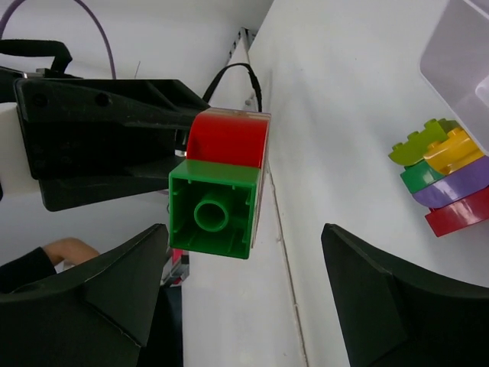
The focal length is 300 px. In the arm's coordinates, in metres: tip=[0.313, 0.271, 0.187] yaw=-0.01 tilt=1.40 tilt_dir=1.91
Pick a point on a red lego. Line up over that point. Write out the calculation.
Red lego: at (469, 210)
Spot straight below the gripper: (470, 250)
Error right in the picture ≈ 0.022 m
Error up in the picture ≈ 0.023 m
Picture right, in the arm's axes = (cos(yaw), sin(yaw)) = (cos(-0.01), sin(-0.01)) = (1.000, -0.010)
Picture up, in the arm's axes = (-sin(yaw), cos(yaw)) = (0.010, 1.000)
Move = error right × picture right + error up × picture up = 0.022 × (1.000, -0.010) + 0.023 × (0.010, 1.000) = (0.022, 0.023) m
Goal = tip + move = (0.313, 0.271) + (0.022, 0.023) = (0.335, 0.294) m
Length of the move = √(0.022² + 0.023²) = 0.032 m
Lined up to begin with (within 0.02 m)? 0.032 ≥ 0.02, so no
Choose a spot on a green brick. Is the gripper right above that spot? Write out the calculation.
Green brick: at (418, 176)
Spot straight below the gripper: (470, 250)
Error right in the picture ≈ -0.004 m
Error up in the picture ≈ 0.057 m
Picture right, in the arm's axes = (cos(yaw), sin(yaw)) = (cos(-0.01), sin(-0.01)) = (1.000, -0.010)
Picture up, in the arm's axes = (-sin(yaw), cos(yaw)) = (0.010, 1.000)
Move = error right × picture right + error up × picture up = -0.004 × (1.000, -0.010) + 0.057 × (0.010, 1.000) = (-0.003, 0.057) m
Goal = tip + move = (0.313, 0.271) + (-0.003, 0.057) = (0.310, 0.328) m
Length of the move = √((-0.003)² + 0.057²) = 0.057 m
Lined up (within 0.02 m)? 0.057 ≥ 0.02, so no
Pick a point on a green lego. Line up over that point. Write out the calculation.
Green lego: at (212, 195)
Spot straight below the gripper: (470, 250)
Error right in the picture ≈ 0.033 m (measured parallel to the ground, though from here the point appears left of the landing spot)
Error up in the picture ≈ 0.005 m
Picture right, in the arm's axes = (cos(yaw), sin(yaw)) = (cos(-0.01), sin(-0.01)) = (1.000, -0.010)
Picture up, in the arm's axes = (-sin(yaw), cos(yaw)) = (0.010, 1.000)
Move = error right × picture right + error up × picture up = 0.033 × (1.000, -0.010) + 0.005 × (0.010, 1.000) = (0.033, 0.005) m
Goal = tip + move = (0.313, 0.271) + (0.033, 0.005) = (0.346, 0.276) m
Length of the move = √(0.033² + 0.005²) = 0.033 m
Lined up to begin with (within 0.02 m)? 0.033 ≥ 0.02, so no
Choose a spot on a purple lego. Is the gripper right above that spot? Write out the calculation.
Purple lego: at (469, 180)
Spot straight below the gripper: (470, 250)
Error right in the picture ≈ 0.030 m
Error up in the picture ≈ 0.043 m
Picture right, in the arm's axes = (cos(yaw), sin(yaw)) = (cos(-0.01), sin(-0.01)) = (1.000, -0.010)
Picture up, in the arm's axes = (-sin(yaw), cos(yaw)) = (0.010, 1.000)
Move = error right × picture right + error up × picture up = 0.030 × (1.000, -0.010) + 0.043 × (0.010, 1.000) = (0.030, 0.043) m
Goal = tip + move = (0.313, 0.271) + (0.030, 0.043) = (0.343, 0.314) m
Length of the move = √(0.030² + 0.043²) = 0.052 m
Lined up (within 0.02 m)? 0.052 ≥ 0.02, so no
